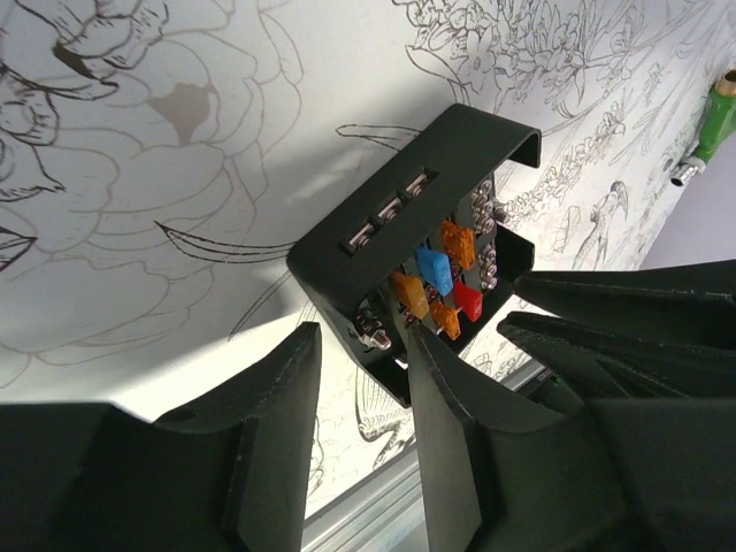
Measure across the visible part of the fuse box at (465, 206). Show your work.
Actual span ≈ 9.3 cm
Opposite edges: (339, 338), (537, 131)
Apparent span = sqrt((537 - 339)^2 + (338 - 131)^2) = 286 px
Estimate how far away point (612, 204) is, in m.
0.372
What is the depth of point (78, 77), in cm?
8.2
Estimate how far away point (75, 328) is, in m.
0.105
